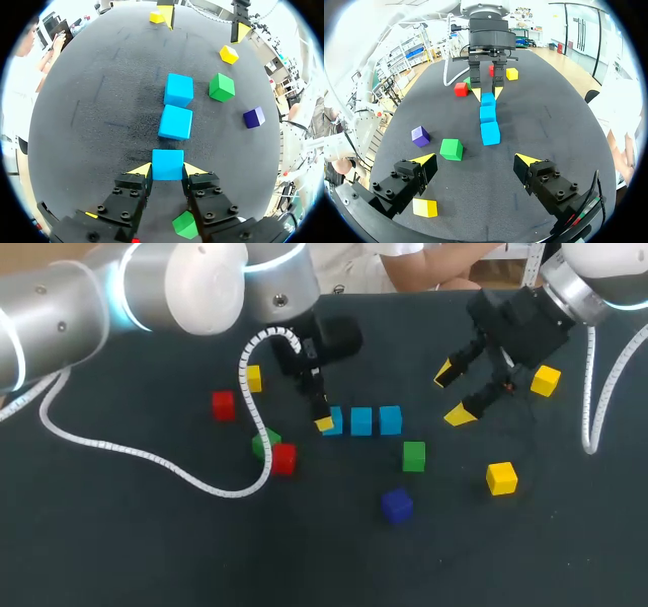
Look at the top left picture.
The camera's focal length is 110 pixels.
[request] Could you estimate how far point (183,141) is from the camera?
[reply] 13.4 cm
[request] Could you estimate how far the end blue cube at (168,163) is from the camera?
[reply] 9.5 cm
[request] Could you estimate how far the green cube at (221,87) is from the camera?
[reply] 12.8 cm
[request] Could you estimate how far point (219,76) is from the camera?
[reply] 13.2 cm
